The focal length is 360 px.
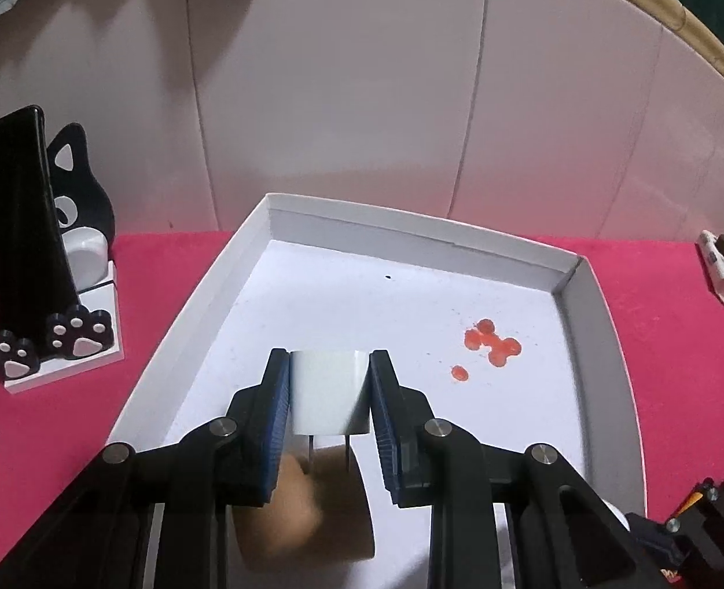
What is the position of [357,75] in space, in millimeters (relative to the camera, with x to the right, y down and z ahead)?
(0, -143, 203)

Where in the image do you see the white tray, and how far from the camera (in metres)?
(425, 240), 0.255 metres

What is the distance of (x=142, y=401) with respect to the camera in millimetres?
137

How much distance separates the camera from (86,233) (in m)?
0.193

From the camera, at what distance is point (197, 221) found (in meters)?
0.265

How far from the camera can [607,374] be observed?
0.181 meters

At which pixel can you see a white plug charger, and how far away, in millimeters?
[326,390], 108 millimeters

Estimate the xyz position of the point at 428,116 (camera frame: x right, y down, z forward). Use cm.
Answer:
(5.0, -12.5, 22.9)

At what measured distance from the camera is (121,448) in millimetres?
62

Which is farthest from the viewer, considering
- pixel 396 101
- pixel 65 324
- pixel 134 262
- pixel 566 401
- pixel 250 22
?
pixel 134 262

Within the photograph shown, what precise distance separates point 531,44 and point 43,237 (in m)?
0.350

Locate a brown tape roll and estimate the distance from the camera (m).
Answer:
(309, 518), 0.104 m

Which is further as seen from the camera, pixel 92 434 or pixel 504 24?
pixel 504 24

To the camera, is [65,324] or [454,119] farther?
[454,119]

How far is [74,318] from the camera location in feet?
0.486

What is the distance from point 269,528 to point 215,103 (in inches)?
9.51

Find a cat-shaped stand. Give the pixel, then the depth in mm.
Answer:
(88,198), 186 mm

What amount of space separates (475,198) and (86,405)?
0.323 metres

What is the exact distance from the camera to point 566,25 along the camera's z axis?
6.99 inches

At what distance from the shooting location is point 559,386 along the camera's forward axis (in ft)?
0.667

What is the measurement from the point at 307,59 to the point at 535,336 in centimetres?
24.0

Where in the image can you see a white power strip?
[719,269]
